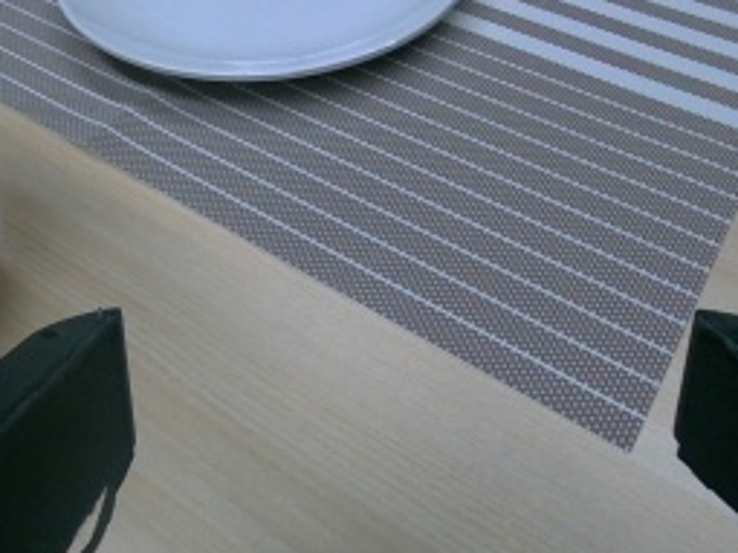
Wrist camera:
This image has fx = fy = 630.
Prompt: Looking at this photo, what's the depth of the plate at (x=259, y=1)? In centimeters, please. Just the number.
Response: 29.9

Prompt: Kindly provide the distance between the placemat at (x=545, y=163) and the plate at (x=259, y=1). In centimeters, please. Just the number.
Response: 15.7

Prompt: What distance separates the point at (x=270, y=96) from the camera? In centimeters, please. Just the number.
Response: 26.9

